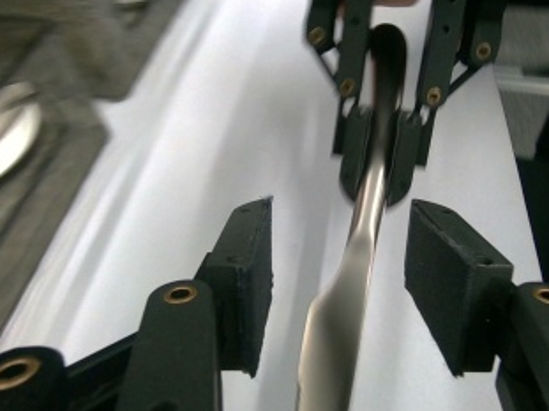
camera-to-spot at [127, 179] distance ... 10 inches
distance the spot at [486, 336] to the spot at [50, 274] ... 8 inches
the spot at [380, 83] range from camera ... 6 inches
range to the spot at [260, 115] ... 10 inches
the spot at [486, 336] vs the spot at [50, 274] closest ... the spot at [486, 336]
